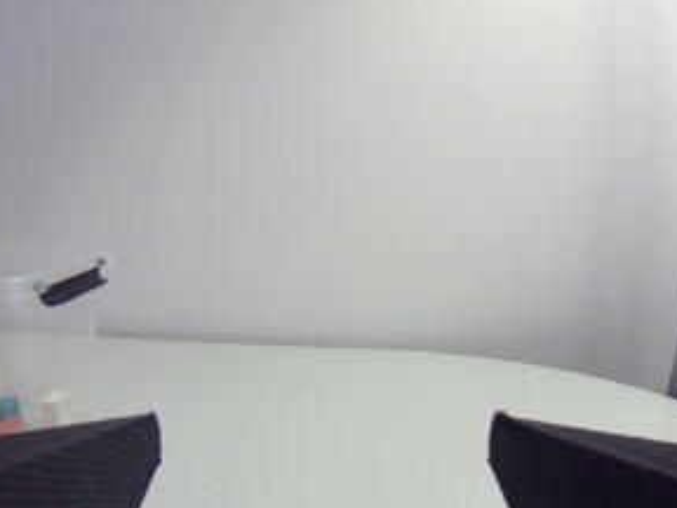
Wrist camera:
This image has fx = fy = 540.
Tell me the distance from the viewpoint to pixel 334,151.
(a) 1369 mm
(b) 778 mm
b
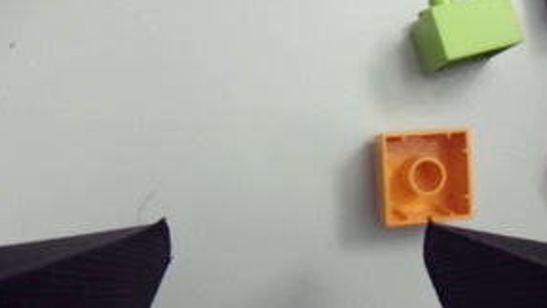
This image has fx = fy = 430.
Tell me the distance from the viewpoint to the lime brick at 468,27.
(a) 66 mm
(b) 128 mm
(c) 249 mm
b
